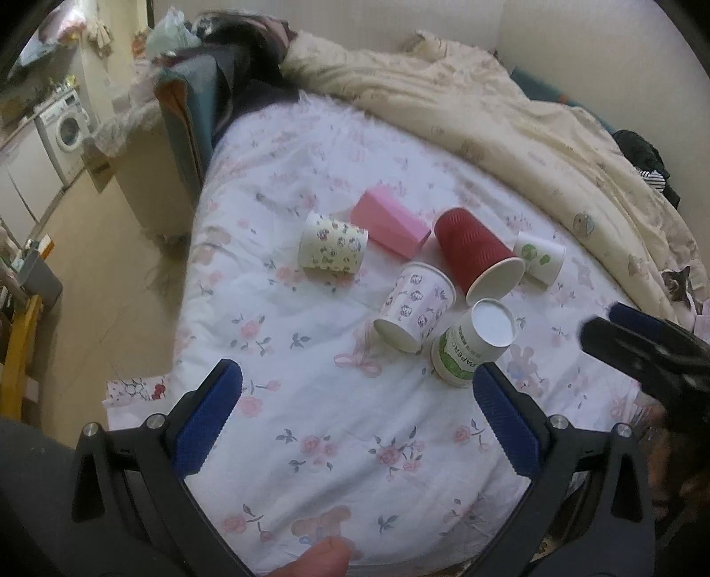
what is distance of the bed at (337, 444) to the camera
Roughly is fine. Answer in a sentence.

It's about 0.21m away.

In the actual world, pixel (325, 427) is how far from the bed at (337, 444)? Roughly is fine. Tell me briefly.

Roughly 0.02m.

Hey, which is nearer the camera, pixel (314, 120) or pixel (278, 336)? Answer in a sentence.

Pixel (278, 336) is closest.

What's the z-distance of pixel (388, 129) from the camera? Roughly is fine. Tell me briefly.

Looks like 0.59m.

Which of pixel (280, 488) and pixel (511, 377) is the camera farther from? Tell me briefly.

Looks like pixel (511, 377).

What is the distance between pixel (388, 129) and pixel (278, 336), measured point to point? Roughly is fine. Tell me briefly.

Somewhere around 0.56m.

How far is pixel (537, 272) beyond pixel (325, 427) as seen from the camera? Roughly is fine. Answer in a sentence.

It's 0.12m farther away.

